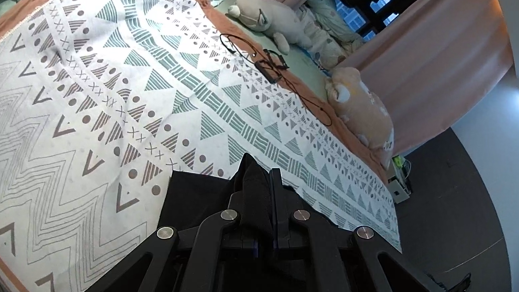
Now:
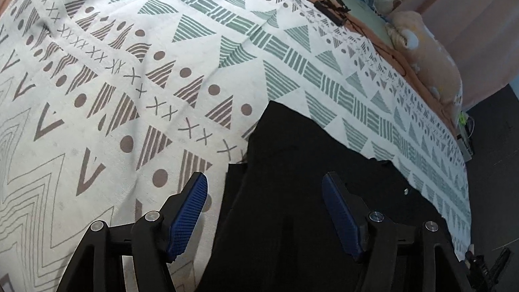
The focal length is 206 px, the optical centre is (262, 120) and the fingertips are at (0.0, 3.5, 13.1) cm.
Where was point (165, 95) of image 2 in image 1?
[138, 126]
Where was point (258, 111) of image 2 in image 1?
[193, 145]
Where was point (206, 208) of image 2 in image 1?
[157, 193]
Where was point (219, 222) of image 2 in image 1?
[164, 202]
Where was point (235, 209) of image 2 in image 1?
[173, 195]
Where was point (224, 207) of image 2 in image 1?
[168, 193]
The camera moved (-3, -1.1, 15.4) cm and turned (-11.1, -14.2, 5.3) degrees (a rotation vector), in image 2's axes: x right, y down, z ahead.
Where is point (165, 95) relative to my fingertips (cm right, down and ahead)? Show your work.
Match in image 1: (138, 126)
Lens distortion: too large to triangulate
Estimated depth ≈ 20.6 cm
Right of the camera ≈ -10.6 cm
Down from the camera ≈ -2.7 cm
Offset = (right, down, depth) - fingertips = (-10.6, -2.7, 20.6) - (0.0, 3.5, 13.1) = (-10.6, -6.2, 7.5) cm
Between the fingers? no
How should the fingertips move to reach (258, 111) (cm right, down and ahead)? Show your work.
Match in image 1: (193, 145)
Lens distortion: too large to triangulate
Estimated depth ≈ 25.1 cm
Right of the camera = (x - centre x) * depth / focal length = (258 - 262) * 25.1 / 206 = -0.5 cm
Down from the camera = (y - centre y) * depth / focal length = (111 - 120) * 25.1 / 206 = -1.1 cm
Offset = (right, down, depth) - fingertips = (-0.5, -1.1, 25.1) - (0.0, 3.5, 13.1) = (-0.5, -4.6, 12.0) cm
Between the fingers? no
